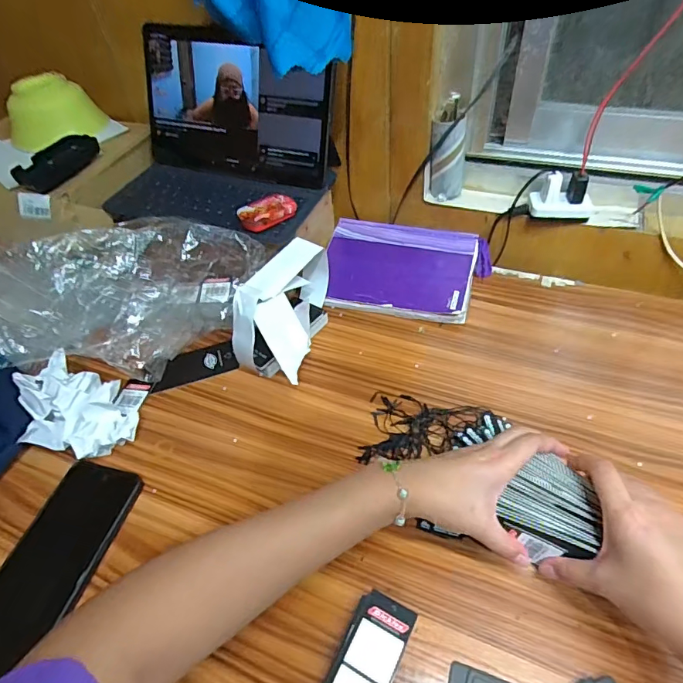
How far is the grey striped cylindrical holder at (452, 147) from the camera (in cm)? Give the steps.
Endpoints: (452, 91), (444, 201)
Real size ~ 14.2 cm
Apparent size = sqrt((452 - 444)**2 + (201 - 91)**2) = 110 px
Focal length ~ 470 px
Distance = focal length * real size / apparent size = 470 * 14.2 / 110 = 60.7 cm
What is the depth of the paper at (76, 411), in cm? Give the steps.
Endpoints: (19, 401), (140, 401)
Real size ~ 12.8 cm
Apparent size = 140 - 19 = 121 px
Distance = focal length * real size / apparent size = 470 * 12.8 / 121 = 49.7 cm
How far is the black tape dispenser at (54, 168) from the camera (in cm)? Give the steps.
Endpoints: (20, 187), (96, 138)
Real size ~ 11.6 cm
Apparent size = sqrt((96 - 20)**2 + (187 - 138)**2) = 90 px
Distance = focal length * real size / apparent size = 470 * 11.6 / 90 = 60.6 cm
